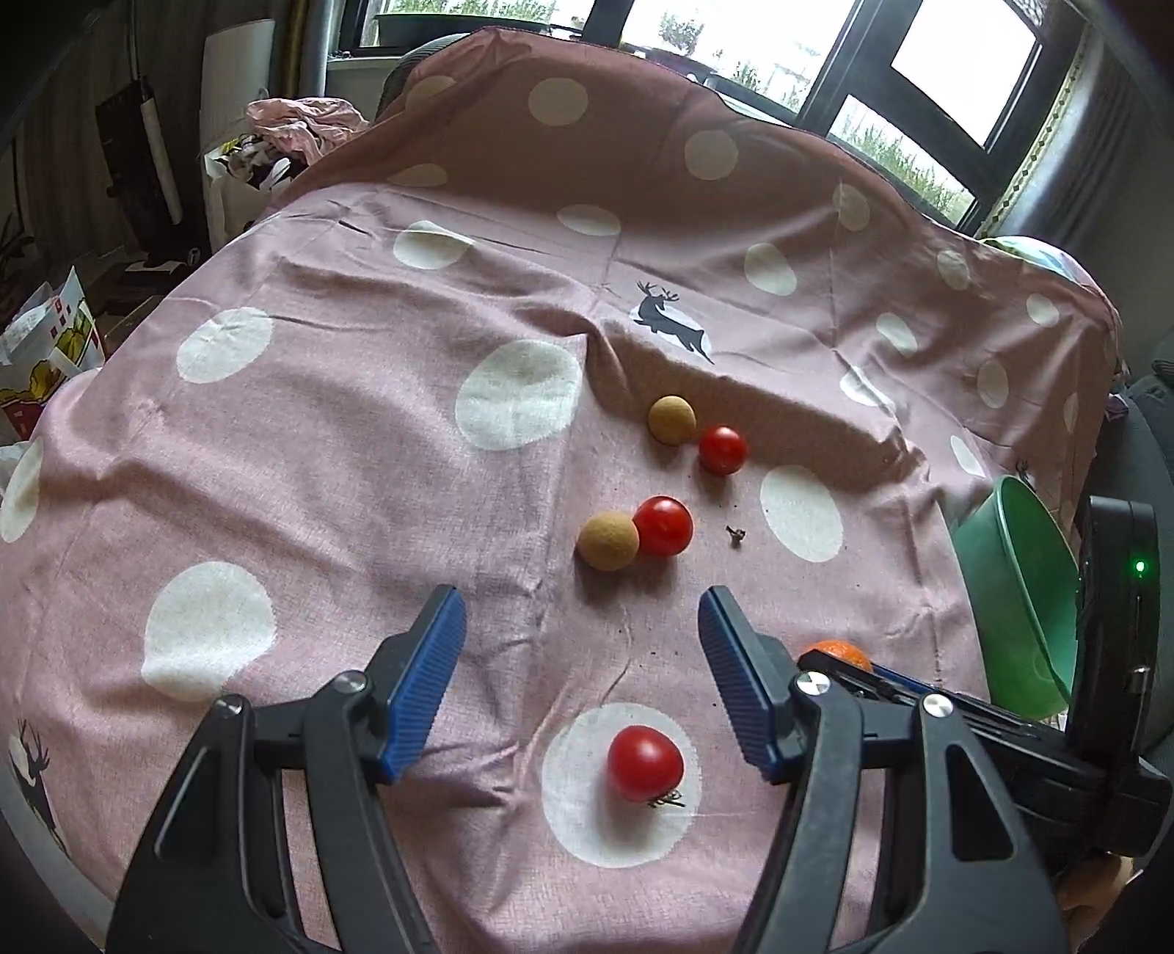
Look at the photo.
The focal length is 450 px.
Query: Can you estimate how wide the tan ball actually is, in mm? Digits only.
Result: 27
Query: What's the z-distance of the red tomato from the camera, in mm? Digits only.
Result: 129
